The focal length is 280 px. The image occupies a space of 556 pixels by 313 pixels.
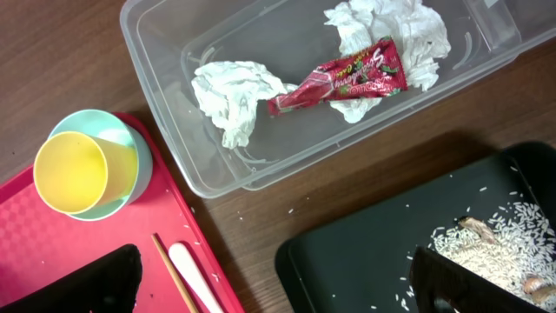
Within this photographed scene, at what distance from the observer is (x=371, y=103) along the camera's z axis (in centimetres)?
28.1

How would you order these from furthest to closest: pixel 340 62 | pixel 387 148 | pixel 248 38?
1. pixel 248 38
2. pixel 387 148
3. pixel 340 62

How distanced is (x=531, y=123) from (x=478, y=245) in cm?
13.2

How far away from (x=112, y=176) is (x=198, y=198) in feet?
0.328

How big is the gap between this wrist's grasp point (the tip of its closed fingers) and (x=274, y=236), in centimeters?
22.4

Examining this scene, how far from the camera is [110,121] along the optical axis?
0.317m

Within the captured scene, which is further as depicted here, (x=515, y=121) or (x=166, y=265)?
(x=166, y=265)

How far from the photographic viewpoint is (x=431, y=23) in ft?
0.893

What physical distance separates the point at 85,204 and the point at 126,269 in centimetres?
21.8

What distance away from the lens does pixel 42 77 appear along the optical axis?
1.204 ft

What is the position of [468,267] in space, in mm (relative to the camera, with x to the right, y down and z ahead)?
(192, 111, 277)

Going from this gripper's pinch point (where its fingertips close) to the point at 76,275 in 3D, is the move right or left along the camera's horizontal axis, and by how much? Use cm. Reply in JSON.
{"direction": "left", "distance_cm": 4.9}

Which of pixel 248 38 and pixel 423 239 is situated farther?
pixel 248 38

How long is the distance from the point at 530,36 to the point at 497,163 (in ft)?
0.426

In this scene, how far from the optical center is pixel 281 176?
0.311m

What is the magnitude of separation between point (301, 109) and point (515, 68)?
0.219 metres

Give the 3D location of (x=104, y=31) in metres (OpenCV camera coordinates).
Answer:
(-0.218, -0.158, 0.356)

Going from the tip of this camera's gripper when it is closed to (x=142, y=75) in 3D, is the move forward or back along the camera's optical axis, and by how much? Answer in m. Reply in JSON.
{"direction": "forward", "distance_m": 0.138}

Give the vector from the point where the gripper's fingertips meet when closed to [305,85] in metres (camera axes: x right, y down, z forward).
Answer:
(0.030, -0.104, 0.186)

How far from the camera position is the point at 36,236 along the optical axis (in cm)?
35.8

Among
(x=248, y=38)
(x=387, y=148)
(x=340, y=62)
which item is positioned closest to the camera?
(x=340, y=62)

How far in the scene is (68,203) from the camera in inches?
10.16

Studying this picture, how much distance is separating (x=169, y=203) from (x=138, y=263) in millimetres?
248

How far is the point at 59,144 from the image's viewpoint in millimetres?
262

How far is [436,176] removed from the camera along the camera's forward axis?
11.38 inches

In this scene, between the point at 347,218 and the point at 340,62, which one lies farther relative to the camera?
the point at 347,218

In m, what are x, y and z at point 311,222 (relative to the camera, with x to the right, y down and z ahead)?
(0.039, 0.072, 0.306)
